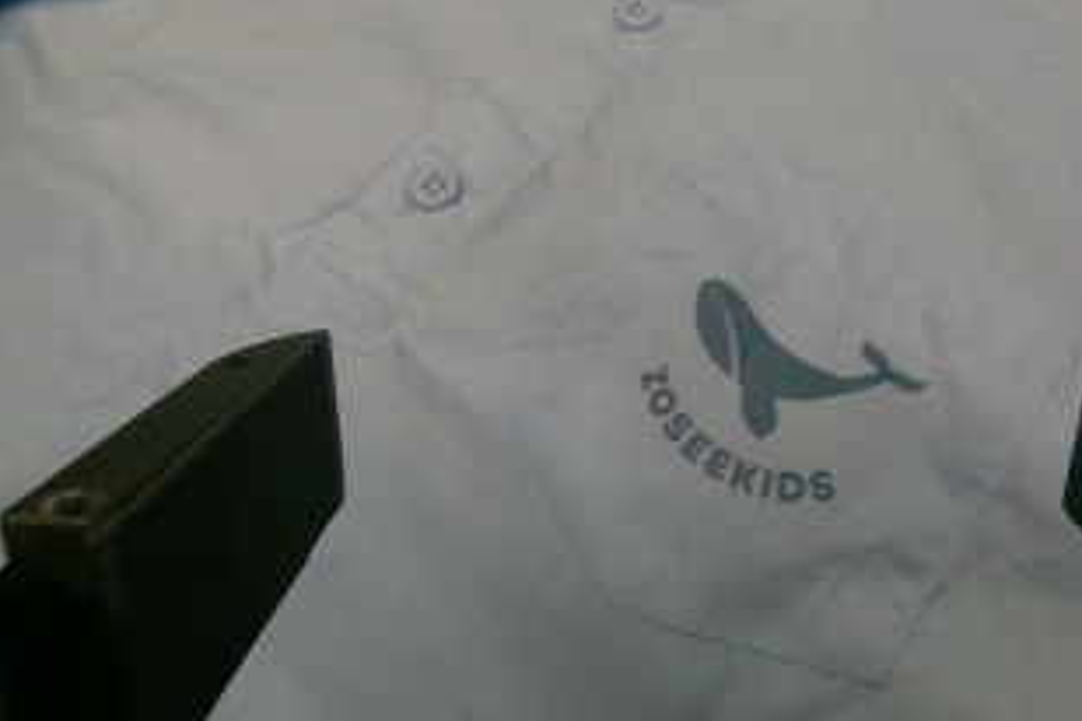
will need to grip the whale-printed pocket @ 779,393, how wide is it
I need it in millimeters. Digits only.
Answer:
88
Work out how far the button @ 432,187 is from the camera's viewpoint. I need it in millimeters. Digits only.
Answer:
179
